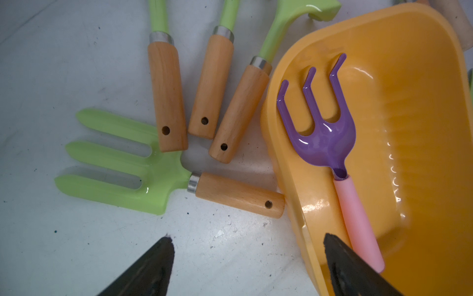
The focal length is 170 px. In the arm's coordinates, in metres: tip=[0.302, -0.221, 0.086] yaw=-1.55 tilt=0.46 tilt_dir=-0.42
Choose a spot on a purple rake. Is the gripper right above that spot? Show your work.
Purple rake: pixel (322, 138)
Where the gripper would land: (230, 205)
Gap right in the picture ≈ 0.094 m
Gap up in the picture ≈ 0.055 m
Picture right, in the arm's axes = (cos(yaw), sin(yaw)) = (cos(-1.55), sin(-1.55)) = (0.021, -1.000)
Picture up, in the arm's axes = (-sin(yaw), cos(yaw)) = (1.000, 0.021)
Move = gap right × picture right + gap up × picture up = 0.094 × (0.021, -1.000) + 0.055 × (1.000, 0.021) = (0.057, -0.093) m
Target = tip + move = (0.302, -0.221) + (0.057, -0.093) = (0.359, -0.314) m
Distance to move = √(0.057² + (-0.093)²) = 0.109 m
Lined up (within 0.02 m)? 0.109 ≥ 0.02, so no
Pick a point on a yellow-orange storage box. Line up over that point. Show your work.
Yellow-orange storage box: pixel (409, 102)
Where the gripper would land: (230, 205)
Gap right in the picture ≈ 0.174 m
Gap up in the picture ≈ 0.087 m
Picture right, in the arm's axes = (cos(yaw), sin(yaw)) = (cos(-1.55), sin(-1.55)) = (0.021, -1.000)
Picture up, in the arm's axes = (-sin(yaw), cos(yaw)) = (1.000, 0.021)
Move = gap right × picture right + gap up × picture up = 0.174 × (0.021, -1.000) + 0.087 × (1.000, 0.021) = (0.091, -0.172) m
Target = tip + move = (0.302, -0.221) + (0.091, -0.172) = (0.393, -0.393) m
Distance to move = √(0.091² + (-0.172)²) = 0.195 m
Lined up to begin with (within 0.02 m)? 0.195 ≥ 0.02, so no
